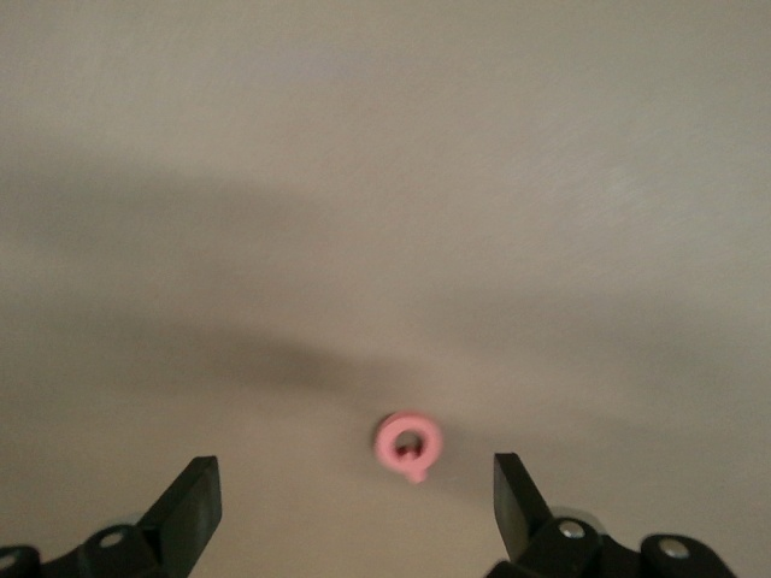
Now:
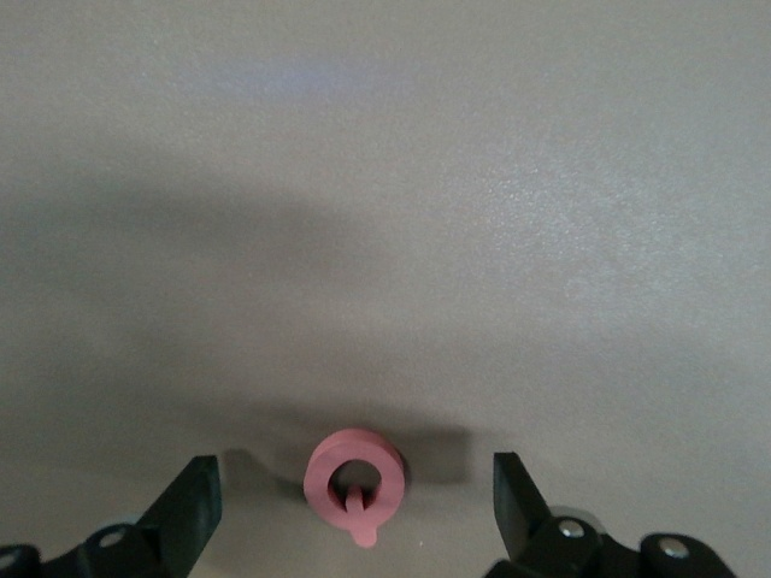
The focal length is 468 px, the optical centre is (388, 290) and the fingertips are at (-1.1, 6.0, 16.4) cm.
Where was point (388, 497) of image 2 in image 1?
[431, 449]
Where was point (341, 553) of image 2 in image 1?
[395, 485]
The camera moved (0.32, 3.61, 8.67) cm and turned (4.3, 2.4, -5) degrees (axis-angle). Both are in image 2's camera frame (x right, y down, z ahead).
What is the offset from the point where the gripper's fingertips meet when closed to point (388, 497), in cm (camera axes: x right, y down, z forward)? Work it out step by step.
Match in image 1: (431, 449)
Lens distortion: small
Without the rotation = (431, 449) rotated by (-4.3, -2.4, 5) degrees = (396, 491)
Shift in x = 396 − 388 = 8 px, too small to triangulate
Depth by eye ≈ 15.2 cm
Right of the camera = (x − centre x) × depth ÷ focal length = (388 − 388) × 15.2 ÷ 468 = 0.0 cm
Down from the camera = (y − centre y) × depth ÷ focal length = (497 − 290) × 15.2 ÷ 468 = 6.7 cm
Offset = (right, down, depth) − fingertips = (0.0, 6.7, 15.2) − (-1.1, 6.0, 16.4) = (1.1, 0.7, -1.2) cm
Is that point where the fingertips would close? yes
